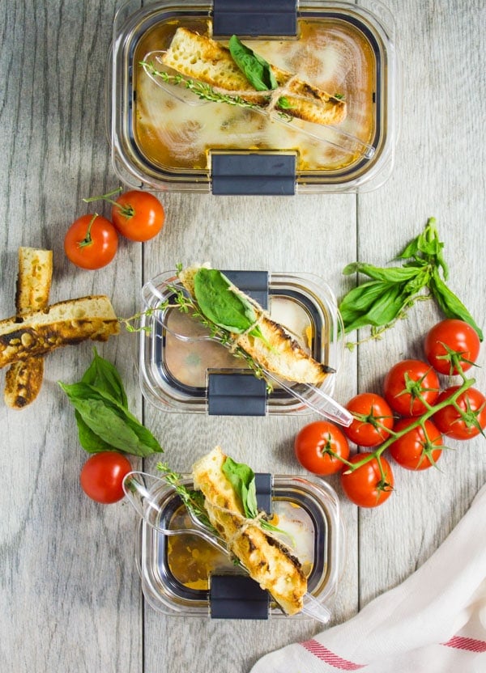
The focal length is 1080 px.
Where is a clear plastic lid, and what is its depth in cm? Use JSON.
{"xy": [209, 360], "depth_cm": 85.9}
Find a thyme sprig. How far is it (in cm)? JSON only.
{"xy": [196, 314], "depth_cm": 83.5}
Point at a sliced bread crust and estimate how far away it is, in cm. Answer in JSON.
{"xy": [232, 79], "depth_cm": 82.8}
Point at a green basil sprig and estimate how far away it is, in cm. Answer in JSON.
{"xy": [107, 412], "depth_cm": 86.0}
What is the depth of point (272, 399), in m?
0.865
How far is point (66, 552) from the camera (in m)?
0.906
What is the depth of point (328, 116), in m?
0.827
